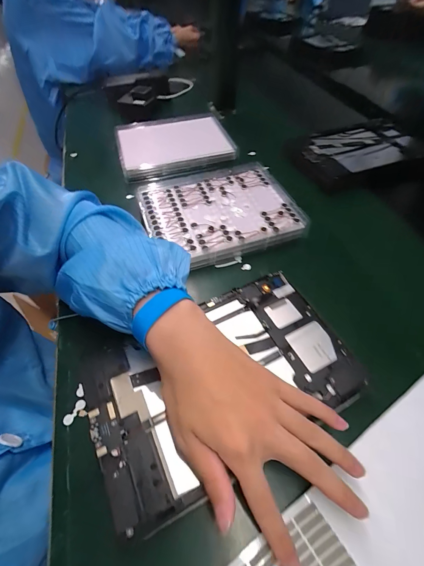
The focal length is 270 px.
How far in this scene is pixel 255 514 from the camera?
18.1 centimetres

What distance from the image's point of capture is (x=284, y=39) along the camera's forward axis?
1.095 m

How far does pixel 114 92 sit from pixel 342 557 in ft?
2.826

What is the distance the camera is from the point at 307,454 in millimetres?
194

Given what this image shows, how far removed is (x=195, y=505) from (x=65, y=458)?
12.0cm

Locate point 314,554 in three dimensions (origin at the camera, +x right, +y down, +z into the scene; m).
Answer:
(0.075, 0.197, 0.198)

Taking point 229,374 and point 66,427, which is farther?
point 66,427

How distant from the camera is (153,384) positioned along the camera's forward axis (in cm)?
25.2

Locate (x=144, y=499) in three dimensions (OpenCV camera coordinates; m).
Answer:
(-0.049, 0.157, 0.198)

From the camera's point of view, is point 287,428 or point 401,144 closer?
point 287,428

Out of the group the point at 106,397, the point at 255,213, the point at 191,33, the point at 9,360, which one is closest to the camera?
the point at 106,397

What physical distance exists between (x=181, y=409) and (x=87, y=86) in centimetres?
91.7

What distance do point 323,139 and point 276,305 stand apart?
402 mm

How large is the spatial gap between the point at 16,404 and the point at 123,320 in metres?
0.173

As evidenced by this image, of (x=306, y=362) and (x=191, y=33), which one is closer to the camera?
(x=306, y=362)

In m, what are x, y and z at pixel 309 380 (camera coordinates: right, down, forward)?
(0.090, 0.091, 0.254)

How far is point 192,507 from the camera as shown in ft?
0.679

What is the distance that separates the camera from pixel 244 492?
0.185 m

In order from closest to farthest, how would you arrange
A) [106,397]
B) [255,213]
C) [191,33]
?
[106,397], [255,213], [191,33]

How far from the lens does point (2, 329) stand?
1.007 ft

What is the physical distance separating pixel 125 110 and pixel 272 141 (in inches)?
13.68

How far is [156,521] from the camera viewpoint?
0.195 m

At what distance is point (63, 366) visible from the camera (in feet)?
0.939
